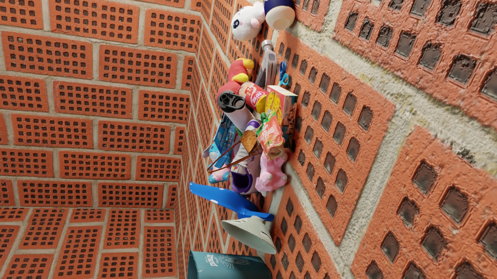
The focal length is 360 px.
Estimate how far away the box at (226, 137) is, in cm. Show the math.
Endpoints: (227, 116), (218, 168)
True size ≈ 19.9 cm
Apparent size = √((227 - 218)² + (168 - 116)²) = 53 px
Depth = focal length × true size / apparent size = 360 × 19.9 / 53 = 135.2 cm
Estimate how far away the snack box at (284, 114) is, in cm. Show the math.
Endpoints: (289, 91), (284, 147)
True size ≈ 15.6 cm
Apparent size = √((289 - 284)² + (147 - 91)²) = 56 px
Depth = focal length × true size / apparent size = 360 × 15.6 / 56 = 100.3 cm
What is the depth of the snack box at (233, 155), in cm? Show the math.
Endpoints: (239, 132), (229, 189)
True size ≈ 22.2 cm
Apparent size = √((239 - 229)² + (189 - 132)²) = 58 px
Depth = focal length × true size / apparent size = 360 × 22.2 / 58 = 137.8 cm
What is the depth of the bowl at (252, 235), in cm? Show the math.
Endpoints: (221, 222), (276, 250)
True size ≈ 17.5 cm
Apparent size = √((276 - 221)² + (250 - 222)²) = 62 px
Depth = focal length × true size / apparent size = 360 × 17.5 / 62 = 101.6 cm
